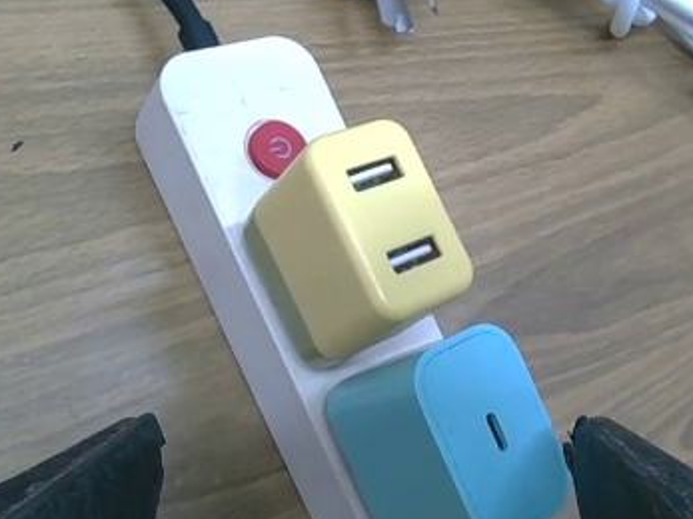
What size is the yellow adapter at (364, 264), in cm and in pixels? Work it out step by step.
Real size ≈ 3.9 cm
Opposite edges: (307, 148), (397, 329)
Apparent size = sqrt((397 - 307)^2 + (329 - 148)^2) = 202 px
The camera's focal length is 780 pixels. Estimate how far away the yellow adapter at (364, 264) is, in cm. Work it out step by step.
Distance = focal length * real size / apparent size = 780 * 3.9 / 202 = 15.1 cm
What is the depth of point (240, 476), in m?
0.21
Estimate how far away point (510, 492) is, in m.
0.15
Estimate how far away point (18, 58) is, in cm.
20.3
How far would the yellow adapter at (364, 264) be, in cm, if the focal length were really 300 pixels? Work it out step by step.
Distance = focal length * real size / apparent size = 300 * 3.9 / 202 = 5.8 cm
